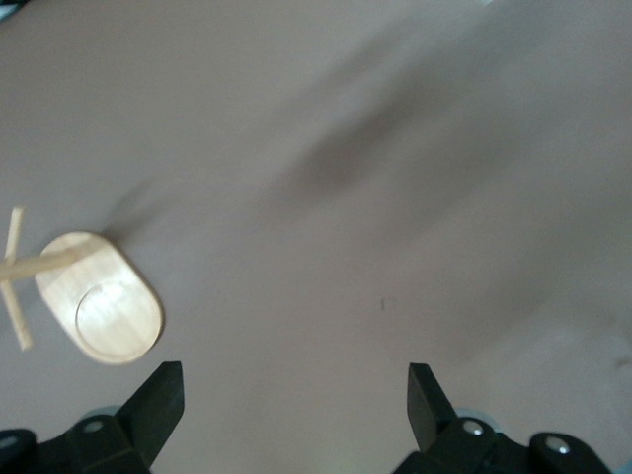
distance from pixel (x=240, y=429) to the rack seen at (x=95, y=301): 31.0 centimeters
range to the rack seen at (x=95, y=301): 58.7 centimeters
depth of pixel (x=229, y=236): 60.6 centimeters
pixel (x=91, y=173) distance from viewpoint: 58.1 centimeters
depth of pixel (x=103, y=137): 57.9 centimeters
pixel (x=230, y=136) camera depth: 59.5 centimeters
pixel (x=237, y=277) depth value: 61.2 centimeters
